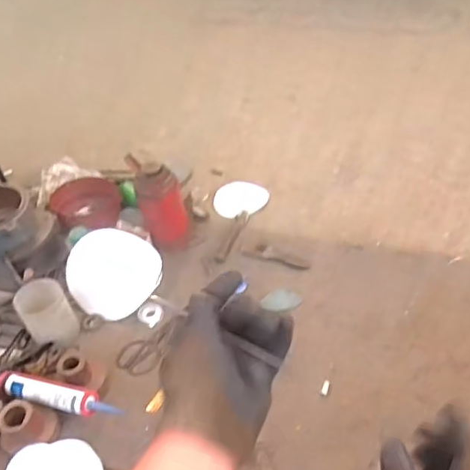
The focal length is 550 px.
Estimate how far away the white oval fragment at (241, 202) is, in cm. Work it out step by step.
Opposite edges: (212, 204), (269, 193)
Physical size ~ 18.0 cm
Size in pixels = sqrt((269 - 212)**2 + (204 - 193)**2) = 58 px
Depth = focal length * physical size / size in pixels = 550 * 18.0 / 58 = 170.7 cm
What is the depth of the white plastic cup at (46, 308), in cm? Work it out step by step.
Opposite edges: (31, 279), (67, 345)
Physical size ~ 18.1 cm
Size in pixels = sqrt((67 - 31)**2 + (345 - 279)**2) = 75 px
Depth = focal length * physical size / size in pixels = 550 * 18.1 / 75 = 132.7 cm
